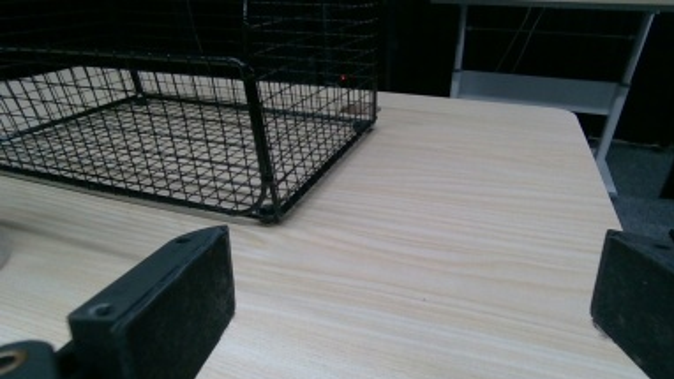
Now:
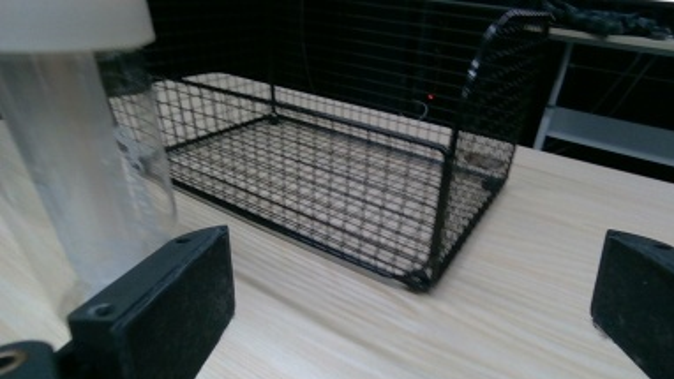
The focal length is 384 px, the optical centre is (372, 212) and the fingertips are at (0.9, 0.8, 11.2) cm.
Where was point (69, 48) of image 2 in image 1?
out of view
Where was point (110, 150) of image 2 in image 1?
out of view
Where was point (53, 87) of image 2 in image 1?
out of view
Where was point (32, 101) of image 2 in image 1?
out of view
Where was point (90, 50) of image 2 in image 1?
out of view
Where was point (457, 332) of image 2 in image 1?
[305, 251]
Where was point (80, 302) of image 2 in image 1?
out of view
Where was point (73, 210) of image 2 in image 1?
out of view
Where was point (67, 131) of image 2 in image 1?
out of view
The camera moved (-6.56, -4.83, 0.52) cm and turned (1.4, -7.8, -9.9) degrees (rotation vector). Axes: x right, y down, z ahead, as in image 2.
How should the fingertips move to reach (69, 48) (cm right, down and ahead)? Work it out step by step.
Match in image 1: out of view, so can't triangulate
Depth ≈ 13.9 cm
Right of the camera = (x - centre x) × depth / focal length = (69 - 372) × 13.9 / 384 = -11.0 cm
Down from the camera = (y - centre y) × depth / focal length = (48 - 212) × 13.9 / 384 = -5.9 cm
Offset = (right, down, depth) - fingertips = (-11.0, -5.9, 13.9) - (0.9, 0.8, 11.2) = (-11.9, -6.7, 2.7) cm
Between the fingers? no
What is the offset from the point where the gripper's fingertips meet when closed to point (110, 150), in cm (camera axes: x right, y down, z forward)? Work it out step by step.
Match in image 1: out of view, so can't triangulate
Depth ≈ 16.9 cm
Right of the camera ≈ -11.7 cm
Down from the camera ≈ -2.8 cm
Offset = (right, down, depth) - fingertips = (-11.7, -2.8, 16.9) - (0.9, 0.8, 11.2) = (-12.6, -3.6, 5.7) cm
Between the fingers? no
